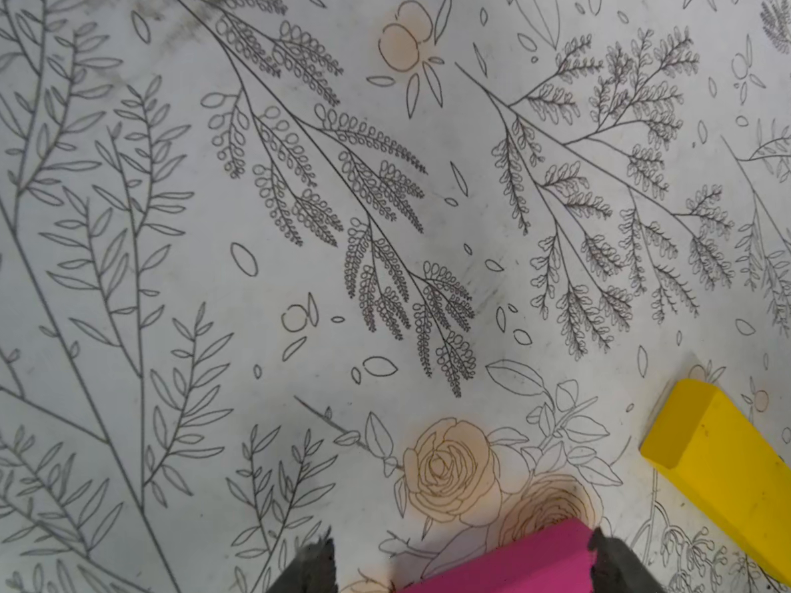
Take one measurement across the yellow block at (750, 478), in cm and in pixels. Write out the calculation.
Real size ≈ 3.2 cm
Endpoints: (712, 519), (775, 452)
Size in pixels = √((775 - 712)² + (519 - 452)²) = 92 px
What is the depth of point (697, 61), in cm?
15.0
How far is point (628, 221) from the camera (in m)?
0.142
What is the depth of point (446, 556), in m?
0.124
